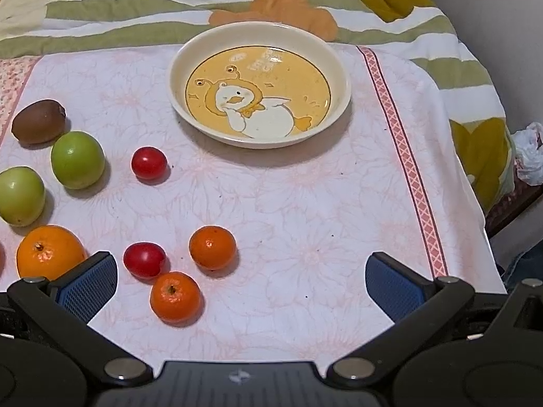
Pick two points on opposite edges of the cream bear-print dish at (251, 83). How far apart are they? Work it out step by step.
Physical size ≈ 19.3 cm
Opposite edges: (169, 85), (349, 85)
Size in pixels = 349 - 169 = 180 px
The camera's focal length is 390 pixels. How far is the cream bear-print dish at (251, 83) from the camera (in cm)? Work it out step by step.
Distance from the camera = focal length * physical size / size in pixels = 390 * 19.3 / 180 = 41.8 cm
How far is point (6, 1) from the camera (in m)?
0.917
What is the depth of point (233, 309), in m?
0.295
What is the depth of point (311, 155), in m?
0.386
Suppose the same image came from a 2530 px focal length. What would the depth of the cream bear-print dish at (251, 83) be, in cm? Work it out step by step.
Distance from the camera = focal length * physical size / size in pixels = 2530 * 19.3 / 180 = 271.3 cm
